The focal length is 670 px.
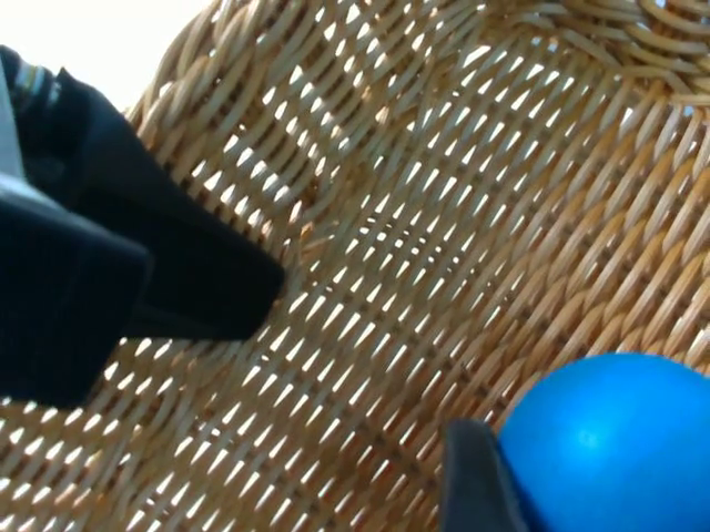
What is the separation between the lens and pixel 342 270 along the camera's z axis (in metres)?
0.184

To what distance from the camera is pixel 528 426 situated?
0.102m

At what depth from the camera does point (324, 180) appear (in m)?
0.178

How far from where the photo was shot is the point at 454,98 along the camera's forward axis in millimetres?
190

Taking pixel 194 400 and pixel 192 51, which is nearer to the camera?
pixel 192 51

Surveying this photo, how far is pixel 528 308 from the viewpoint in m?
0.182

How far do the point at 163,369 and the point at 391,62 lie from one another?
99 millimetres

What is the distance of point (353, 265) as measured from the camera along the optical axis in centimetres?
18.5

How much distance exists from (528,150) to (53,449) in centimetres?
14.5

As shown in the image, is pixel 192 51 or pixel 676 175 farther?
pixel 676 175

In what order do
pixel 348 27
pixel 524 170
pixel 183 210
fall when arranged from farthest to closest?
pixel 524 170, pixel 348 27, pixel 183 210

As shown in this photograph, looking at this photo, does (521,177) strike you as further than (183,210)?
Yes

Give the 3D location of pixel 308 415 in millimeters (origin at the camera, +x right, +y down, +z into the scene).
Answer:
(-12, 34, 179)

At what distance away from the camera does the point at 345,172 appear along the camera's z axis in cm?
18.2

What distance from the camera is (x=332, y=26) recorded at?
166 millimetres

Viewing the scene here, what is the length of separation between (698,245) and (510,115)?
0.061 m

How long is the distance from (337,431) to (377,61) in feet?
0.322

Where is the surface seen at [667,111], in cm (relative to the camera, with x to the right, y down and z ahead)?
(8.6, -4.8, 18.8)

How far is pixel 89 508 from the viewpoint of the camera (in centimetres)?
16.9

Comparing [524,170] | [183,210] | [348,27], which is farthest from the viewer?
[524,170]

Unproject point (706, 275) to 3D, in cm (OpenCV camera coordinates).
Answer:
(9.2, -0.3, 17.9)

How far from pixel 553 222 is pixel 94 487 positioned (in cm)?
13.8

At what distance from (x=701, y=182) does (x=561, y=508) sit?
0.409ft
